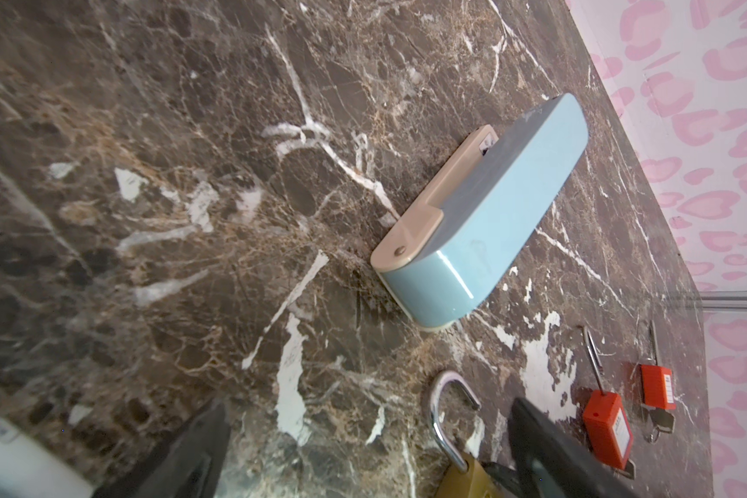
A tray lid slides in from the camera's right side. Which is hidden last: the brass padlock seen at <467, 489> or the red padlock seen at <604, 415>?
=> The brass padlock.
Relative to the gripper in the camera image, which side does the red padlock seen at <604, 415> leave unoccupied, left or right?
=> Left.
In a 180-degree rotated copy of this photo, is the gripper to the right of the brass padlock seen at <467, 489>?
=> Yes.
